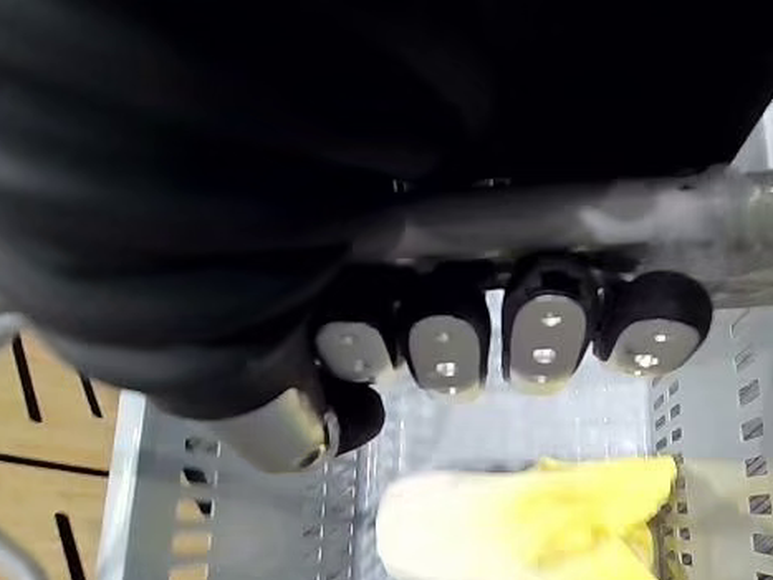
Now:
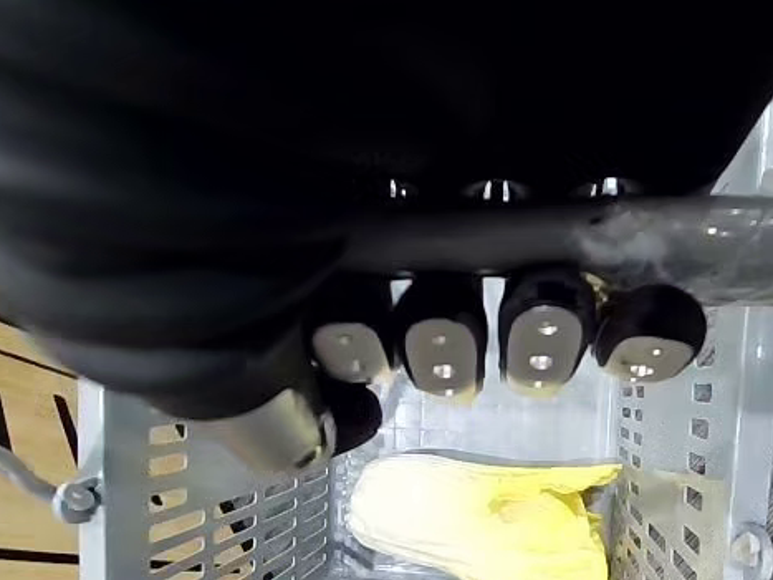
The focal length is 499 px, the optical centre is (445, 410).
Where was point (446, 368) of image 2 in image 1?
on the gripper
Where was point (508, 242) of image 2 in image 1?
on the gripper
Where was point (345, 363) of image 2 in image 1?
on the gripper
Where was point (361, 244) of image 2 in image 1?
on the gripper
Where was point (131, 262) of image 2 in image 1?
on the gripper
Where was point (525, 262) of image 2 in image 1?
on the gripper
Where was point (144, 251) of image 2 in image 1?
on the gripper
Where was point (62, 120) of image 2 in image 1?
on the gripper
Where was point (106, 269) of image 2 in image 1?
on the gripper
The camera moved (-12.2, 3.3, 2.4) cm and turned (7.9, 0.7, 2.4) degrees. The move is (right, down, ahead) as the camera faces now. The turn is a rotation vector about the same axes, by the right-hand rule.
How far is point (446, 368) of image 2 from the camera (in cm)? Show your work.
In image 1: it moves with the camera, so can't triangulate
Depth ~ 8.4 cm
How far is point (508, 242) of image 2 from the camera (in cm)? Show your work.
In image 1: it moves with the camera, so can't triangulate
Depth ~ 7.4 cm
